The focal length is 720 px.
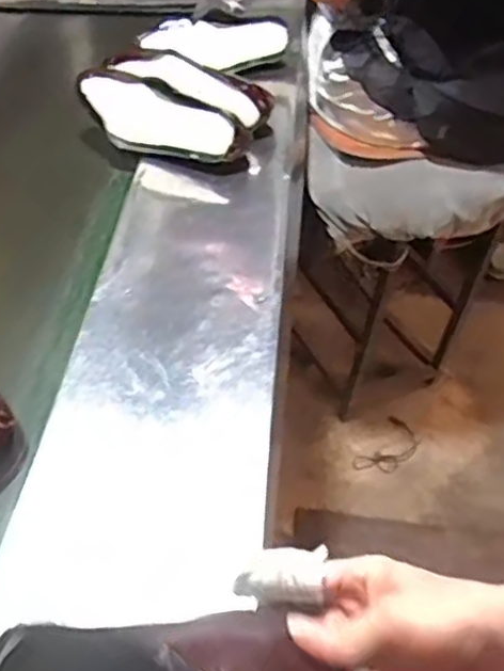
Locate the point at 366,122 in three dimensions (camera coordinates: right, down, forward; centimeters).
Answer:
(19.6, -36.5, 121.7)

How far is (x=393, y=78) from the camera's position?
43.81 inches

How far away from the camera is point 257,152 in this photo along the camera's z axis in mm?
1139

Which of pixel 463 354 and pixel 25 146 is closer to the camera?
pixel 25 146

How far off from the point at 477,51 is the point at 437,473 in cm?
96.5

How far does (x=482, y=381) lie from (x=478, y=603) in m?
1.47

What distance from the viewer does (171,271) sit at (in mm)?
920

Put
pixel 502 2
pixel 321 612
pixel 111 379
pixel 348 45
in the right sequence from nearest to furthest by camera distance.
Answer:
pixel 321 612 → pixel 111 379 → pixel 502 2 → pixel 348 45

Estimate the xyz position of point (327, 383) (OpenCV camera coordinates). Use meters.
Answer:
(0.180, 0.114, 1.730)

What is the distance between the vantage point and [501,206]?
1.22m

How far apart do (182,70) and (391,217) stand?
41.5 centimetres

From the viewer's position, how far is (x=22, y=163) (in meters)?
1.43

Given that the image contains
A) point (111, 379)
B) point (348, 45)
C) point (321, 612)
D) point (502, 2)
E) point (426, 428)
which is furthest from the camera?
point (426, 428)

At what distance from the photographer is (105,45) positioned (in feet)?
4.84

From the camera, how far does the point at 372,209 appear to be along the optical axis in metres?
1.19

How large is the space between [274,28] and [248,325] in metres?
0.65

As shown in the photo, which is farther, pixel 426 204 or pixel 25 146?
pixel 25 146

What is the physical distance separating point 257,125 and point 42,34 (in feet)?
1.99

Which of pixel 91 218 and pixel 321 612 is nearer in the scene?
pixel 321 612

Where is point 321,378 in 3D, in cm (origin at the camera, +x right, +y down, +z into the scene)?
(16.7, 10.1, 172.6)

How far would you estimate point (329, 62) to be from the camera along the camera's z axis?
1.18 meters

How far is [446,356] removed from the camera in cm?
181.5

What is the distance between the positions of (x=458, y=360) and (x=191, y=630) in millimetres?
1487
